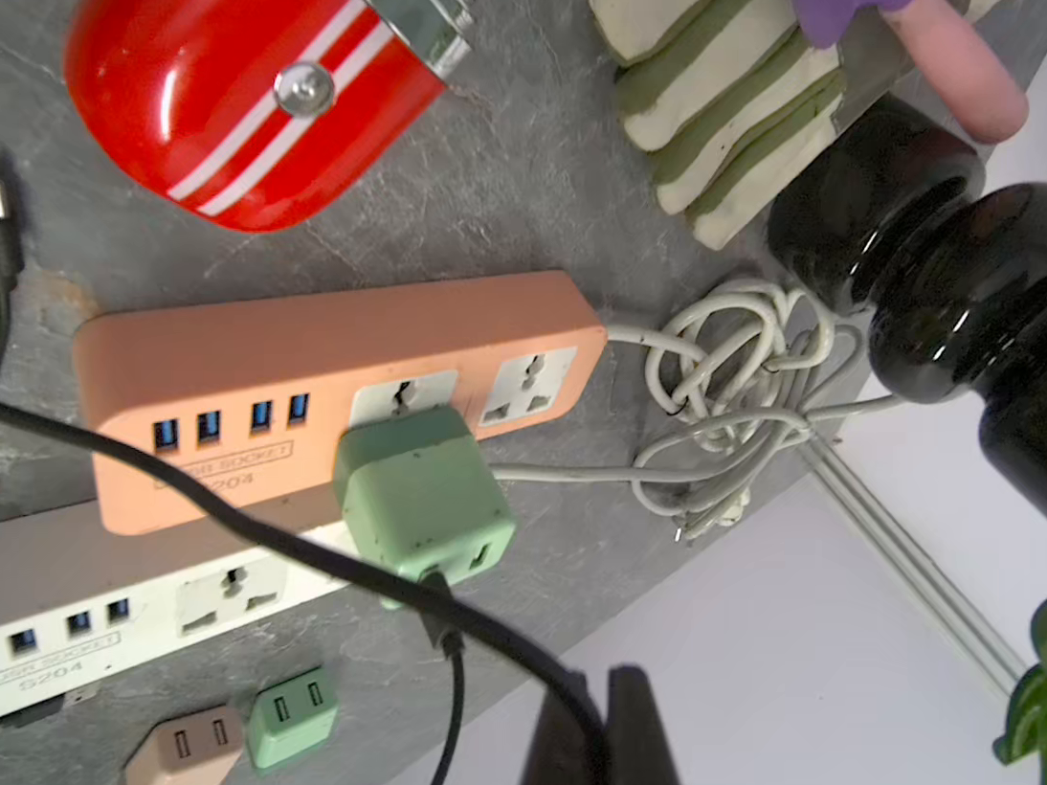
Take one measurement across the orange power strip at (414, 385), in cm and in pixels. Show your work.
Actual size ≈ 15.6 cm
Opposite edges: (84, 419), (593, 368)
Apparent size = sqrt((593 - 84)^2 + (419 - 368)^2) = 512 px
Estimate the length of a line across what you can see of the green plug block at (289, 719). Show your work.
Actual size ≈ 3.9 cm
Opposite edges: (275, 685), (303, 751)
Apparent size = sqrt((303 - 275)^2 + (751 - 685)^2) = 72 px
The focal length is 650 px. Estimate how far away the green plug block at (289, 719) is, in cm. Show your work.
Depth = focal length * actual size / apparent size = 650 * 3.9 / 72 = 35.2 cm
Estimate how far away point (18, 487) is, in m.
0.180
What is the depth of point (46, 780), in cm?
29.0
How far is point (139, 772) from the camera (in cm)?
30.7
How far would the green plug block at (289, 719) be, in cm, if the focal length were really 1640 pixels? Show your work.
Depth = focal length * actual size / apparent size = 1640 * 3.9 / 72 = 88.8 cm
